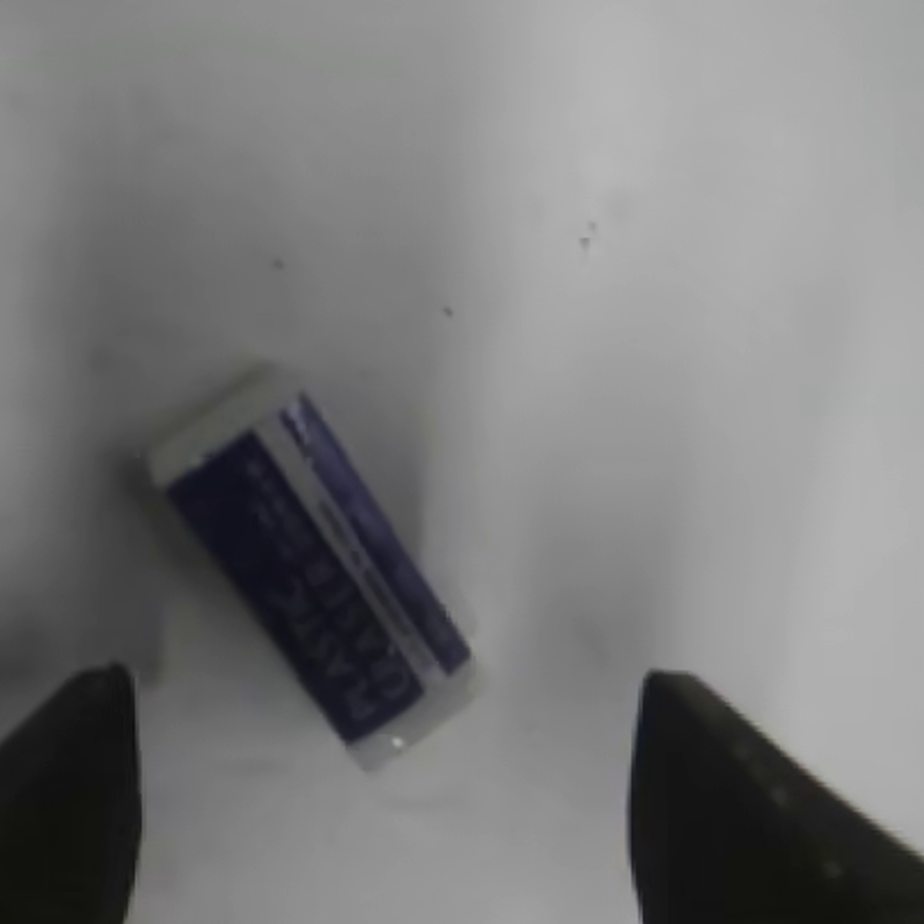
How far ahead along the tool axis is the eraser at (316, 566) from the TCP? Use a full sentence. The fingertips would draw even with the eraser at (316, 566) after a forward move of 2.0 centimeters.
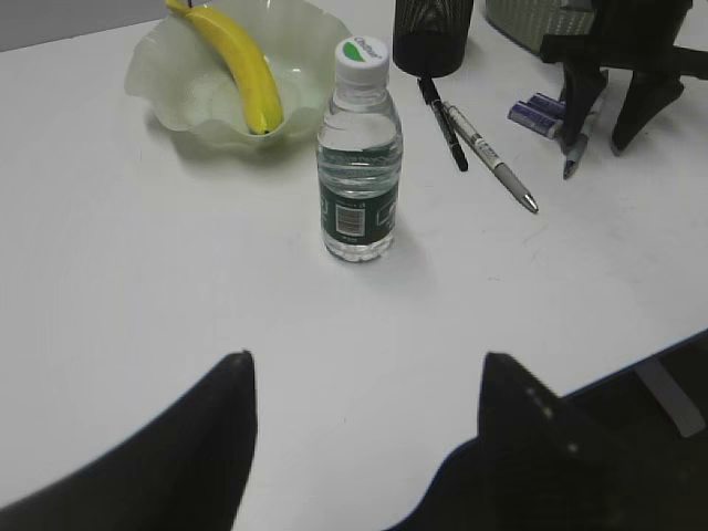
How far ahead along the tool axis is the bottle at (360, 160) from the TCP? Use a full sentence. The fingertips would draw even with the bottle at (360, 160) after a forward move of 24.1 centimeters.
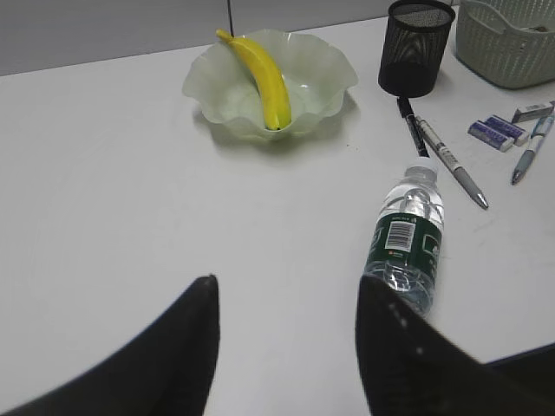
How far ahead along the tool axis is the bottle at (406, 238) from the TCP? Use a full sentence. The fingertips would draw even with the bottle at (406, 238) after a forward move of 22.1 centimeters.
